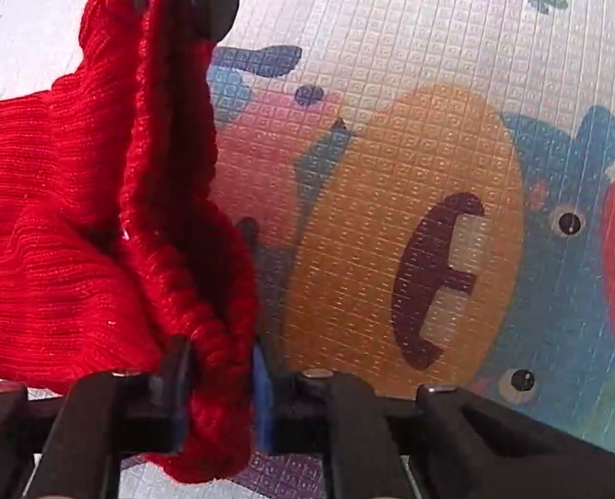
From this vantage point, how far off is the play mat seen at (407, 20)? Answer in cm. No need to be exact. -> Approximately 27 centimetres
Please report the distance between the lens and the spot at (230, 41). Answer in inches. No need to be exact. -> Approximately 12 inches
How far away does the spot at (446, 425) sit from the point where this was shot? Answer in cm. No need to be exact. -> Approximately 9 centimetres
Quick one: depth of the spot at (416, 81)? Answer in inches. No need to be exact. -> Approximately 10 inches
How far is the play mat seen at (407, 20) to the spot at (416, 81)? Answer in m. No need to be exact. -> Approximately 0.04 metres
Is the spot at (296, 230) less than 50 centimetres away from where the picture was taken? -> Yes
